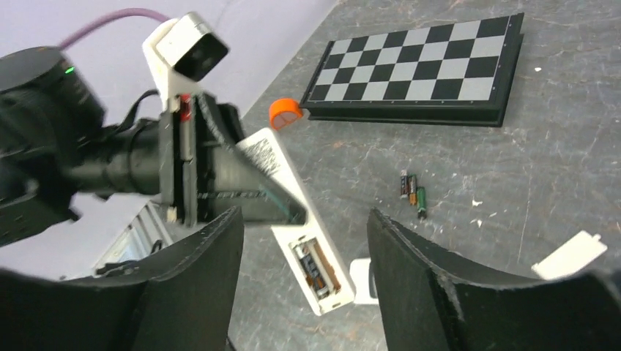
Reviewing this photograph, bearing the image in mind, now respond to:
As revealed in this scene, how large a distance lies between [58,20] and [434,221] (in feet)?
2.12

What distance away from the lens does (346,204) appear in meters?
0.46

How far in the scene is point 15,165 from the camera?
23.0 cm

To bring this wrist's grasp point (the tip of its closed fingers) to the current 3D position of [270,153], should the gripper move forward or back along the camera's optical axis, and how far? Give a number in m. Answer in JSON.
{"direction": "forward", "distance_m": 0.095}

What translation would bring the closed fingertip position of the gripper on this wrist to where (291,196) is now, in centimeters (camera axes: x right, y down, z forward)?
(-1.1, -0.2, 9.2)

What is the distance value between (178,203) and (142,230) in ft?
1.79

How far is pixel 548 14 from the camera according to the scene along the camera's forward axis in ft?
1.44

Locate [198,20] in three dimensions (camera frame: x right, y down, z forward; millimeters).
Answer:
(-82, -116, 233)

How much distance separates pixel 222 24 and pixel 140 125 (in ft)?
1.62

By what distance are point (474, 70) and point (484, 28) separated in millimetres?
76

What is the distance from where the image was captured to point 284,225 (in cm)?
23.8

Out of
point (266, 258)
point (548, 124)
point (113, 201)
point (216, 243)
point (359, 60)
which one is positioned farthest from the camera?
point (113, 201)

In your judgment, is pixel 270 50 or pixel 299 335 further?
pixel 270 50

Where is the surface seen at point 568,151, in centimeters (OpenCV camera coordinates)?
(28.9, -2.8, 34.9)

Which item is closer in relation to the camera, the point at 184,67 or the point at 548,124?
the point at 184,67

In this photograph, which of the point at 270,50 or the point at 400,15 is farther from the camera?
the point at 270,50

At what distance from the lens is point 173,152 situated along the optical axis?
0.744ft

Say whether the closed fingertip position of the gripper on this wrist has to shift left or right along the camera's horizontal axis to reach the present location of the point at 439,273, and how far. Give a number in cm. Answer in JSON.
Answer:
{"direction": "right", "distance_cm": 3.2}

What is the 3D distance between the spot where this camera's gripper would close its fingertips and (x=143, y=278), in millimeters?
89

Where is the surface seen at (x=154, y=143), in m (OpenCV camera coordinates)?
(-0.119, -0.025, 0.243)

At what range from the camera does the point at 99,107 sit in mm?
242

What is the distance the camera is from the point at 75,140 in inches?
9.08

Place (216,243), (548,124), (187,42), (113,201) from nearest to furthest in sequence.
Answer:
(216,243), (187,42), (548,124), (113,201)

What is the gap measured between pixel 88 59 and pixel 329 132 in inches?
17.41

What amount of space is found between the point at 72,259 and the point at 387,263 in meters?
0.81

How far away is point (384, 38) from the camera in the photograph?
52.9 centimetres

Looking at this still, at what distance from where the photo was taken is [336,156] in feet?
1.69
